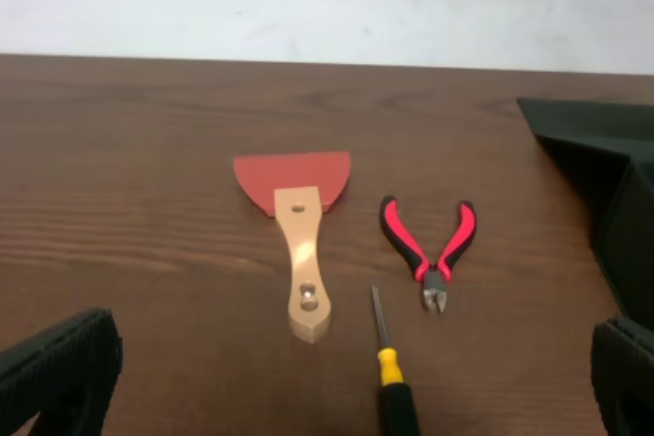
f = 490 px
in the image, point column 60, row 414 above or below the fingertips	below
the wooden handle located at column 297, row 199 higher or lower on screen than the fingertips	higher
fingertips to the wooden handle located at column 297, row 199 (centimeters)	27
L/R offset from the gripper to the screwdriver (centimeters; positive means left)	-2
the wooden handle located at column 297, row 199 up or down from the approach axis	down
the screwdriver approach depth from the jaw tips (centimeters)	9
